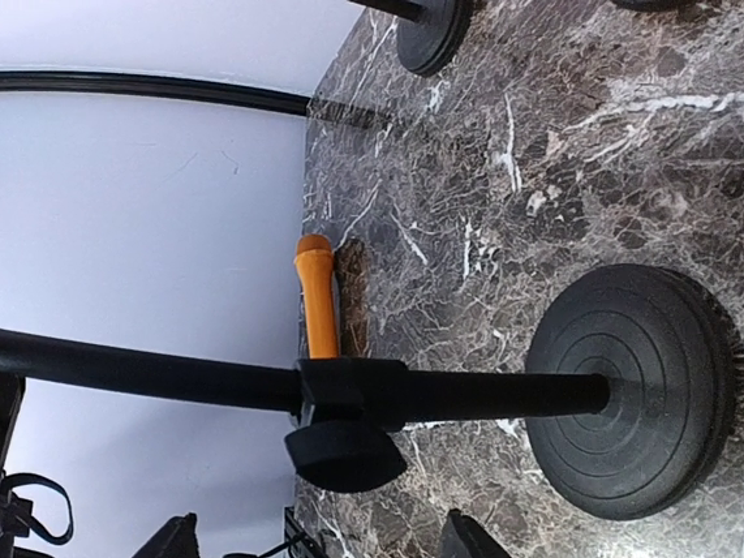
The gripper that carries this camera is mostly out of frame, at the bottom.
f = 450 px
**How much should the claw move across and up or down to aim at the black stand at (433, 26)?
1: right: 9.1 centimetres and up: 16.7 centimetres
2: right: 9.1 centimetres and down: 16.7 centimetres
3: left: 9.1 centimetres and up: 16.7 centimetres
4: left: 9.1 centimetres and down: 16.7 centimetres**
1

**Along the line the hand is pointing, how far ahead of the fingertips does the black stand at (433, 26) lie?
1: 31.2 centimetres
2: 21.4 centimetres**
1

